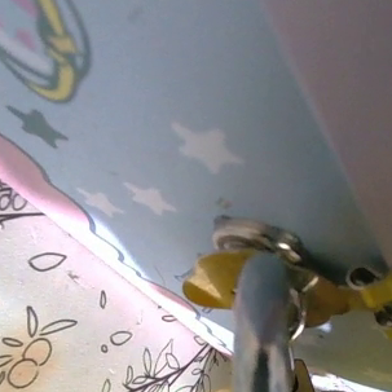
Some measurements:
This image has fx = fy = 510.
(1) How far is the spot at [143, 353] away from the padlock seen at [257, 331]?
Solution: around 58 millimeters
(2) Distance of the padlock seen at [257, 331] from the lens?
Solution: around 54 millimeters
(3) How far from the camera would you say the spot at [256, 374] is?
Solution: around 54 millimeters
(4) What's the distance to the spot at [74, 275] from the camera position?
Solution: around 93 millimeters
